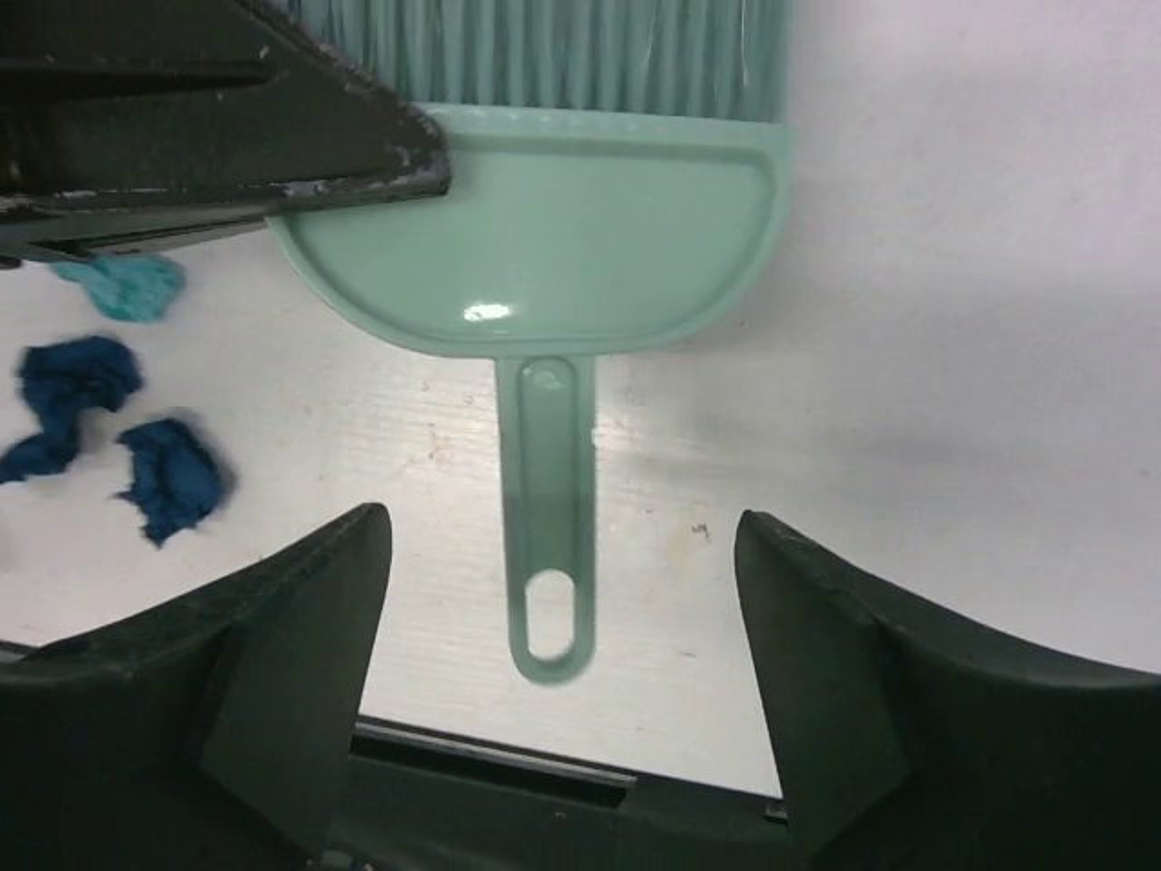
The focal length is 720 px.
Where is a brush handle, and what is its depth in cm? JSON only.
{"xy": [546, 394], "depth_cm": 15.7}
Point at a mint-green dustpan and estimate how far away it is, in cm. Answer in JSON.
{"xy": [590, 234], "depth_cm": 14.8}
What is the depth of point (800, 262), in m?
0.223
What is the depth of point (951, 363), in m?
0.221
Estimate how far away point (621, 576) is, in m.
0.263
